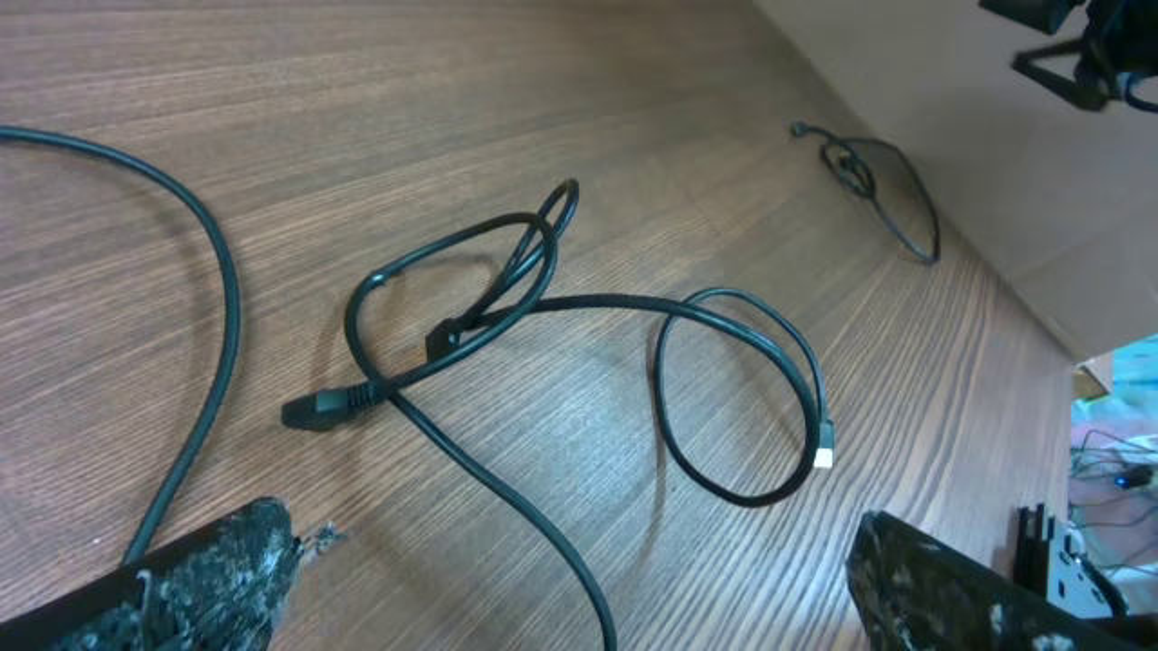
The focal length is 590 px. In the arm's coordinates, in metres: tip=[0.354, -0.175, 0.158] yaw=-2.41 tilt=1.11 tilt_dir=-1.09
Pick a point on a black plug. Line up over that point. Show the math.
Black plug: pixel (315, 413)
Where the gripper would land: (369, 640)
Gap right in the image ≈ -0.040 m
Gap up in the image ≈ 0.079 m
Image right, in the arm's axes = (cos(yaw), sin(yaw)) = (cos(-2.41), sin(-2.41)) = (-0.744, -0.668)
Image up, in the arm's axes = (-sin(yaw), cos(yaw)) = (0.668, -0.744)
Move = gap right × image right + gap up × image up = -0.040 × (-0.744, -0.668) + 0.079 × (0.668, -0.744) = (0.083, -0.032) m
Target = tip + move = (0.354, -0.175) + (0.083, -0.032) = (0.437, -0.207) m
Length of the move = √(0.083² + (-0.032)²) = 0.089 m
Lined up already (within 0.02 m)? 0.089 ≥ 0.02, so no
